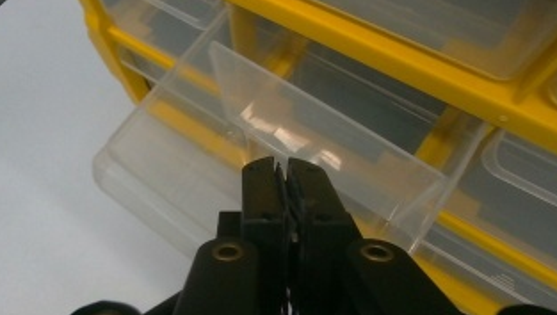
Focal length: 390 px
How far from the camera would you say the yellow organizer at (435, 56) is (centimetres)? 14.6 cm
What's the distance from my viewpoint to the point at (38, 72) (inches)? 16.0 in
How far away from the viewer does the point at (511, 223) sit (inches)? 7.8 in
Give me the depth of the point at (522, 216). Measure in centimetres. 18.8 cm
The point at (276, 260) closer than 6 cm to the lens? no
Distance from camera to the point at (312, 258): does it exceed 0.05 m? yes
